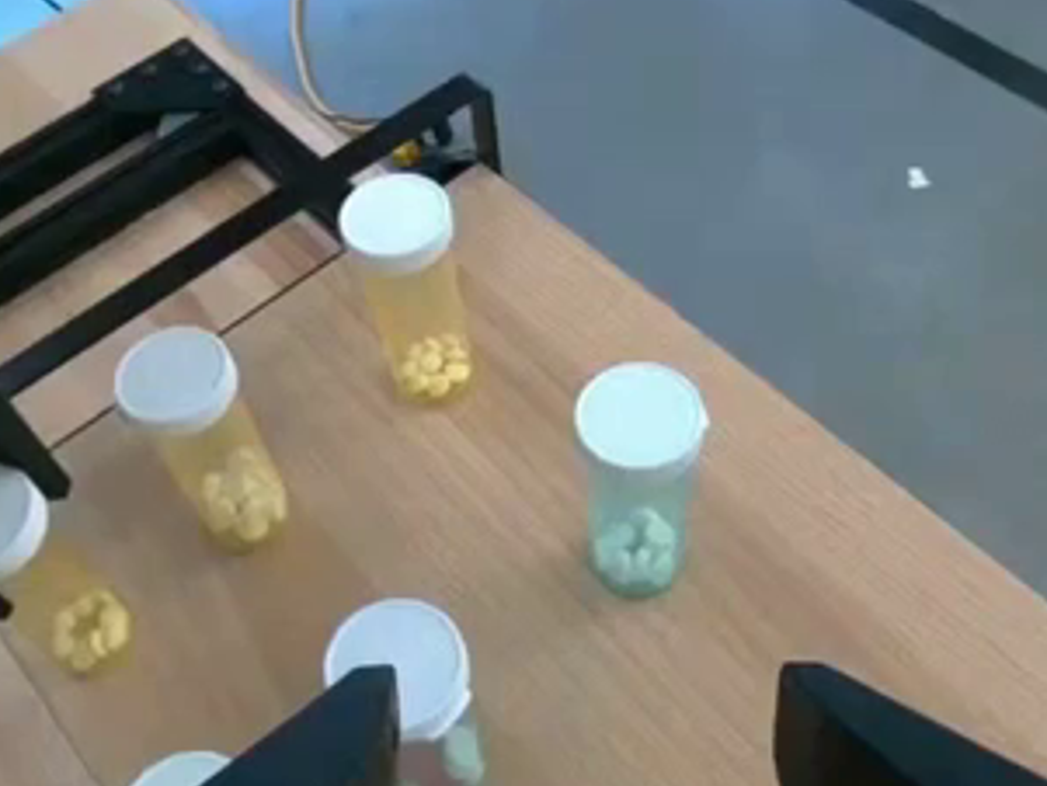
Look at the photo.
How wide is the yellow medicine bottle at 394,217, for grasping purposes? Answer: 2.3 centimetres
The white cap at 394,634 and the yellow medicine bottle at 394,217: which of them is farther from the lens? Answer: the yellow medicine bottle
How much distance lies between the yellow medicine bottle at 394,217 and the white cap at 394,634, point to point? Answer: 10.7 centimetres
